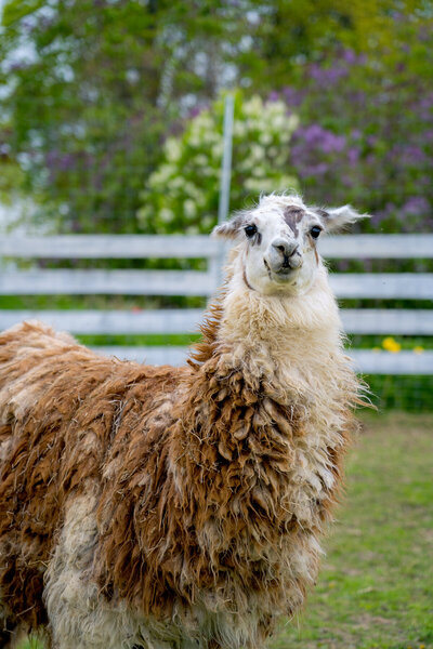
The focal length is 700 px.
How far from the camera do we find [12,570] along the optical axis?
8.45 ft

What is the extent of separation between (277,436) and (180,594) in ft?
1.90

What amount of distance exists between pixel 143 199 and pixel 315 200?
2.40 m

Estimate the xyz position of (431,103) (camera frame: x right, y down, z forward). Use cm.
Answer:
(279, -288, 914)

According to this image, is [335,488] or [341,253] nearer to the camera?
[335,488]

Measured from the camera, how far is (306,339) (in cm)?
239

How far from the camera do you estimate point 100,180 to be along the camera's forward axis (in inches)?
358

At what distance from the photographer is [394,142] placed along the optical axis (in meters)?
9.26

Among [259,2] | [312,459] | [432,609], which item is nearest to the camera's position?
[312,459]

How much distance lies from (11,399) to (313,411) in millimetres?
1228

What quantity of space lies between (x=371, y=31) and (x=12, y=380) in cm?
1379

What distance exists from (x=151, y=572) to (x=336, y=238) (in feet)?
17.0

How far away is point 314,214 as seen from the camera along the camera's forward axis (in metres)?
2.58

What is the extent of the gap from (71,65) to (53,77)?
1.29ft

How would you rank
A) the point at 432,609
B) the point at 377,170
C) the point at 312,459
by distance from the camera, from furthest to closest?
1. the point at 377,170
2. the point at 432,609
3. the point at 312,459

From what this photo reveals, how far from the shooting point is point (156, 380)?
2.68 metres

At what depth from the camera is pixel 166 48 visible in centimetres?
1225

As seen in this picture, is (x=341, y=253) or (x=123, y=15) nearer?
(x=341, y=253)

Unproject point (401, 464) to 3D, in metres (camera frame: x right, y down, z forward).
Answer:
(1.52, 1.16, 5.80)

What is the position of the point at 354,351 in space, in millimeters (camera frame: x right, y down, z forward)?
(1423, 273, 7246)

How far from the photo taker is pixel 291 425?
2.24 m

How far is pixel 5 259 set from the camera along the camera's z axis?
8773 millimetres
